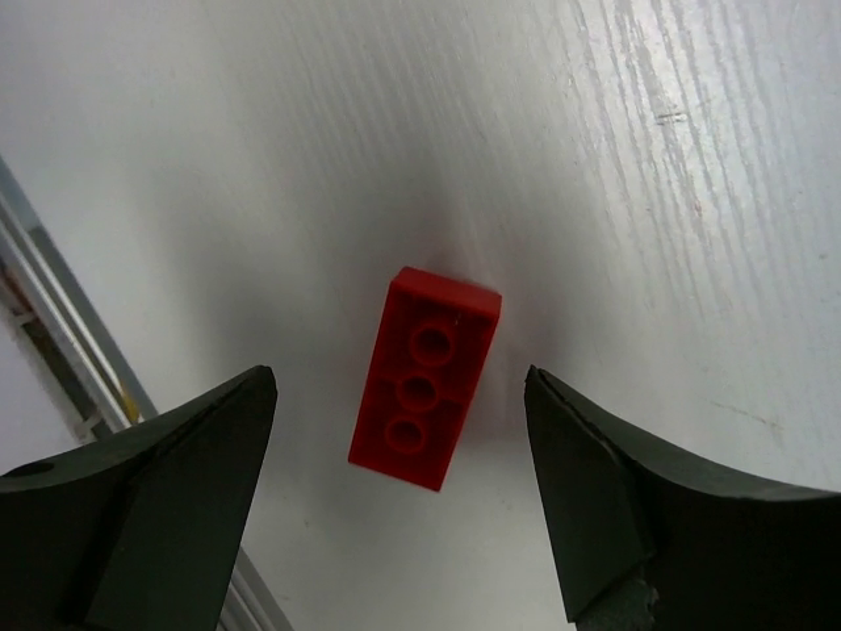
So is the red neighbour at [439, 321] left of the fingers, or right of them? right
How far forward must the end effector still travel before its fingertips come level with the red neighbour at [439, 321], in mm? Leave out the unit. 10
